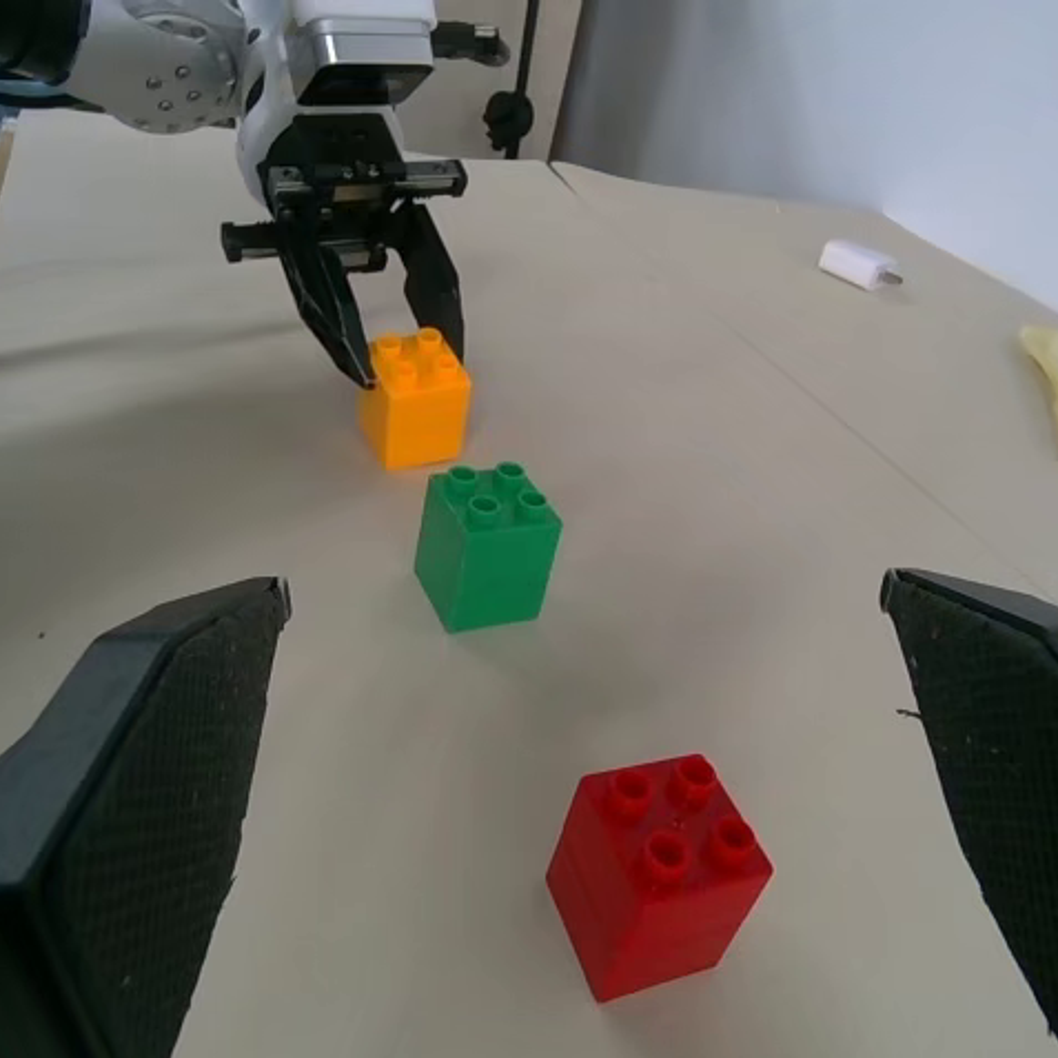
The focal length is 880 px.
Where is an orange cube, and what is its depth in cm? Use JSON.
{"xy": [413, 411], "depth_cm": 32.2}
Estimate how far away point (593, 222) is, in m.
0.663
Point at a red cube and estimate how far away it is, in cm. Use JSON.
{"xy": [659, 870], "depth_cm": 16.8}
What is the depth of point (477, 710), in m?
0.244
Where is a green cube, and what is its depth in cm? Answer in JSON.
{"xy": [491, 531], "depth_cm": 25.2}
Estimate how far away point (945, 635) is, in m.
0.091
